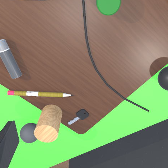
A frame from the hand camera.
What movement along the gripper's own three axes takes its tips to the cylinder seen at [108, 4]?
A: right by 2.1 centimeters / down by 6.1 centimeters / forward by 16.4 centimeters
B: right by 2.1 centimeters / up by 6.1 centimeters / forward by 16.4 centimeters
C: left by 2.1 centimeters / down by 6.1 centimeters / forward by 16.4 centimeters
D: left by 2.1 centimeters / up by 6.1 centimeters / forward by 16.4 centimeters
Answer: B
how much further forward from fingertips to the key seen at [79, 116]
A: 19.0 centimeters
B: 10.3 centimeters
Answer: A
Relative to the gripper, how far over to the left or right is the battery seen at [8, 58]?
A: right by 13.5 centimeters
B: left by 13.5 centimeters
Answer: B
How deep is the battery seen at [8, 58] relative to the fingertips, in the gripper's pointing direction?
A: 18.0 centimeters
B: 30.8 centimeters
Answer: A
How far do the fingertips need to slide left or right to match up with the pen seen at [37, 93]?
A: left by 9.8 centimeters
B: right by 9.8 centimeters
Answer: A
Please say if the key seen at [79, 116] is on the left or right of the tool.
A: right
B: left
Answer: B
